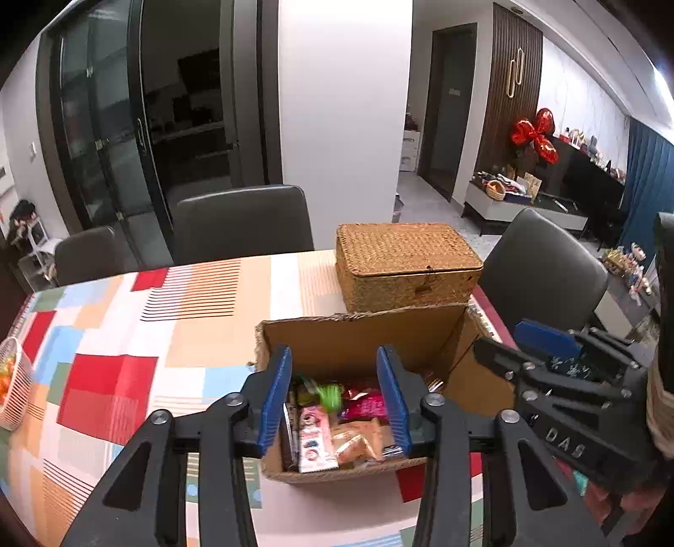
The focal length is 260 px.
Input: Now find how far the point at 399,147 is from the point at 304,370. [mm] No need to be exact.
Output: distance from the point at 304,370 to the point at 399,147 is roughly 1237mm
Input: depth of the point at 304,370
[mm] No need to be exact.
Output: Seen from the camera, the point at 304,370 lies at a depth of 311mm.
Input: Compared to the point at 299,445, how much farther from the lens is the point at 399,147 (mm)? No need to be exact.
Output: Along the optical axis, the point at 399,147 lies beyond the point at 299,445 by 907mm.
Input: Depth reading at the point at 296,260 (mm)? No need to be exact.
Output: Measured from the camera, the point at 296,260 is 563mm away.
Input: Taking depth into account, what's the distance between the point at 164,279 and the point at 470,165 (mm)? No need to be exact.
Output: The point at 164,279 and the point at 470,165 are 2604mm apart.
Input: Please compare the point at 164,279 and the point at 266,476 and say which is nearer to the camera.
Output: Of the point at 164,279 and the point at 266,476, the lower depth value goes to the point at 266,476.
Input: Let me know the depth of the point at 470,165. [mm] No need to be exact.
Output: The point at 470,165 lies at roughly 2078mm from the camera.
